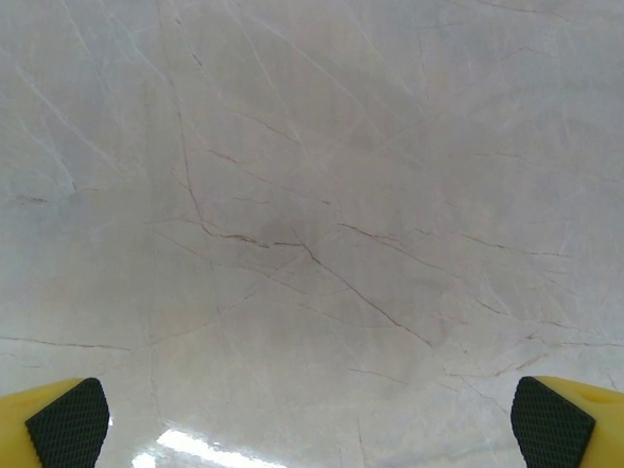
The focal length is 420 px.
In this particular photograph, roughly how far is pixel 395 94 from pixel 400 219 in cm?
4.6

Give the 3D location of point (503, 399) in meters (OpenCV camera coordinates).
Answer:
(0.071, 0.062, 0.154)

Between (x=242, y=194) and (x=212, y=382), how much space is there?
0.067 meters

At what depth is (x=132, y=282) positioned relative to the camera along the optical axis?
14.4 centimetres

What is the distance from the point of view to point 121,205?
5.70 inches

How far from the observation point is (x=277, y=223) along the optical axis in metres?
0.149

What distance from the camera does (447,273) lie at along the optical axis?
154mm

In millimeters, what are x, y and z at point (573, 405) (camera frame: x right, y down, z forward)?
(47, 31, 74)

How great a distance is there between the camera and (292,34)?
15.3cm

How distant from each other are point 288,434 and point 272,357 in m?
0.028

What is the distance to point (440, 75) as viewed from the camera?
0.514 feet

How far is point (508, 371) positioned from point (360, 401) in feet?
0.187

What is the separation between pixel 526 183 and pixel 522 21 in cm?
6.2

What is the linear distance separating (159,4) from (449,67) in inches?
4.26

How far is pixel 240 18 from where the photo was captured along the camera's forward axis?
0.151 m

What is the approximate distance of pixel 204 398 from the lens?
144 millimetres

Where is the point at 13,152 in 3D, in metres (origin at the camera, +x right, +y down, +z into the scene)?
(-0.104, -0.028, 0.142)

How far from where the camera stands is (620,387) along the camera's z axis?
158 millimetres
